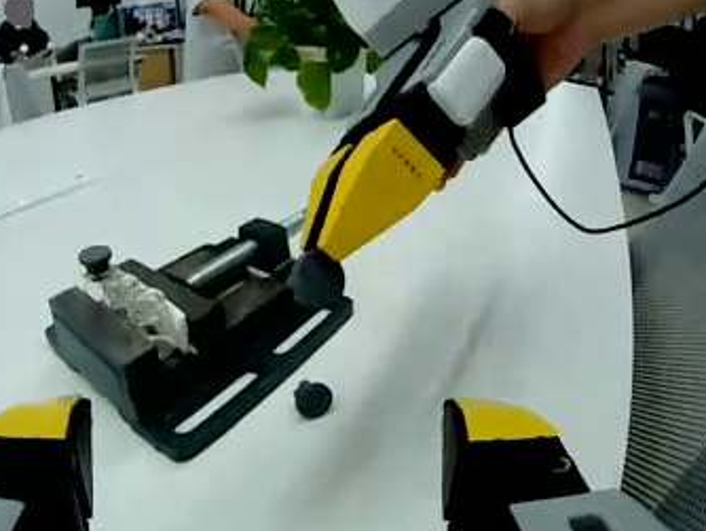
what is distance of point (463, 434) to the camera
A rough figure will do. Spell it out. ten centimetres
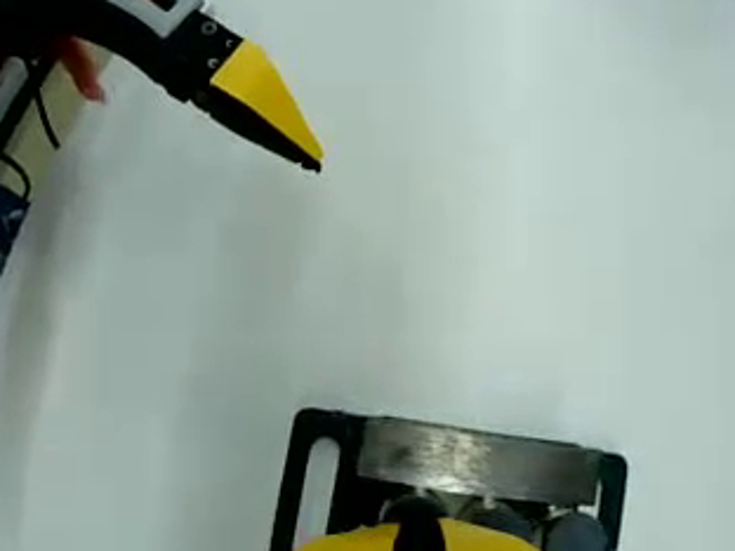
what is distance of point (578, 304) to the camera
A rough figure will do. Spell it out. twenty-one centimetres
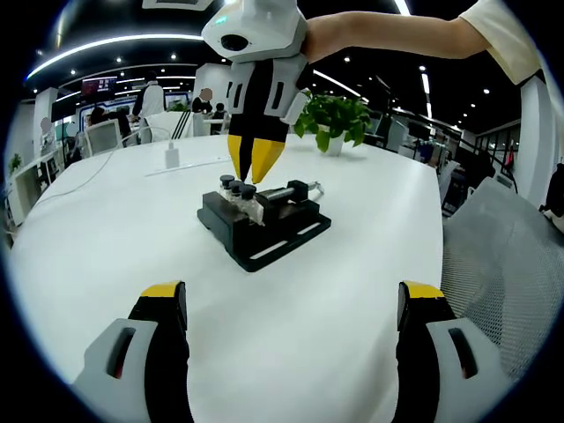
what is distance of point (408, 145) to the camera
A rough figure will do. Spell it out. four hundred twenty-five centimetres
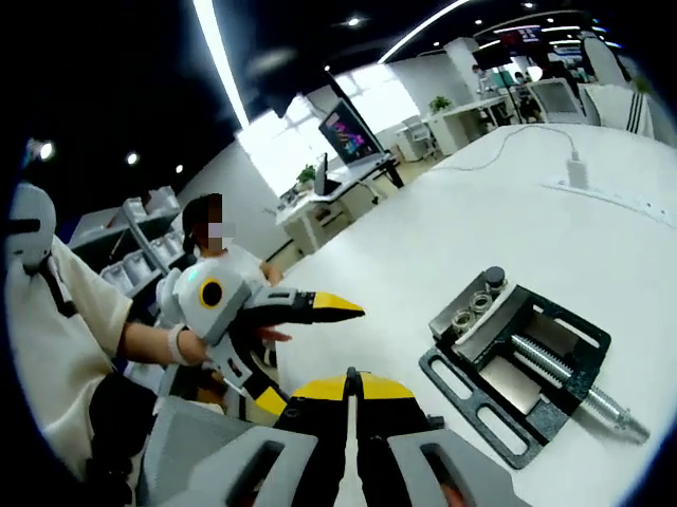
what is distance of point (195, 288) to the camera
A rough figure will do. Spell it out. sixteen centimetres
